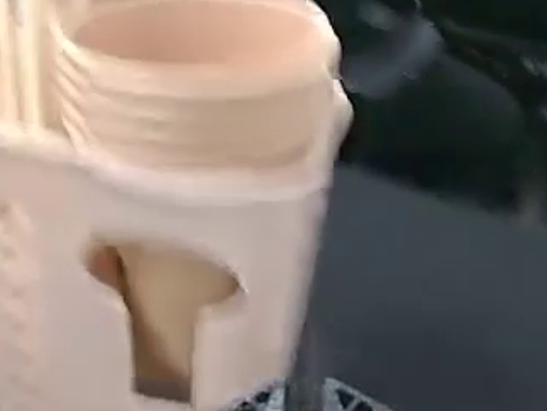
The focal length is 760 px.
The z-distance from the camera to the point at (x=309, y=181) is 208 millimetres.
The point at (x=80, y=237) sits 227 millimetres from the camera.
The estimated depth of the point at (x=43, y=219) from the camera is 226 millimetres.
